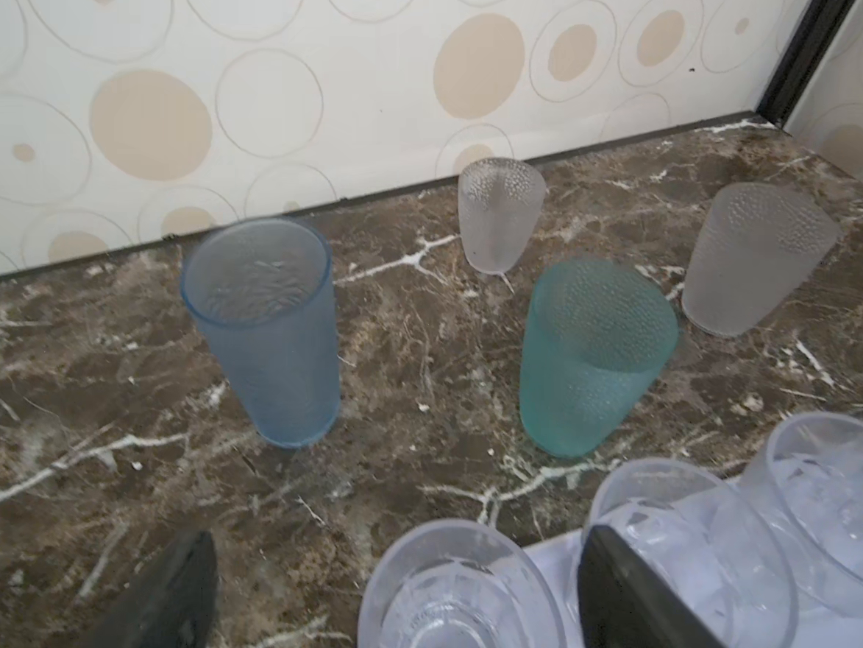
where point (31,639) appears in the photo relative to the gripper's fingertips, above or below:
below
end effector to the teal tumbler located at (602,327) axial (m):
0.173
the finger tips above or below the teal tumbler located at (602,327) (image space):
below
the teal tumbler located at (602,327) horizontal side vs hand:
right
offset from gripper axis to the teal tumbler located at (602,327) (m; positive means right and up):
0.120, -0.060
